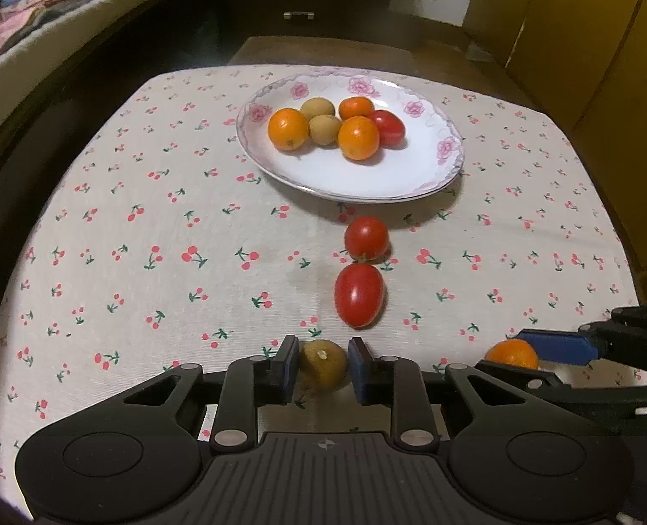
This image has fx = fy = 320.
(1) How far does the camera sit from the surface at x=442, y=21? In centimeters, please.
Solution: 106.7 cm
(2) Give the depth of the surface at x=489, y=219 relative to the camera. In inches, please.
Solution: 9.5 in
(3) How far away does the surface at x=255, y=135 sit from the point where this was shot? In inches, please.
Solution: 9.4 in
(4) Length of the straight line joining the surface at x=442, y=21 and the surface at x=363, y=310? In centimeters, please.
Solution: 155.0 cm
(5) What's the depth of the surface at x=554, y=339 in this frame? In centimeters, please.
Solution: 14.2 cm
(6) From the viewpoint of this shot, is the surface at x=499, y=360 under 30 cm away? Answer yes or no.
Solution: yes
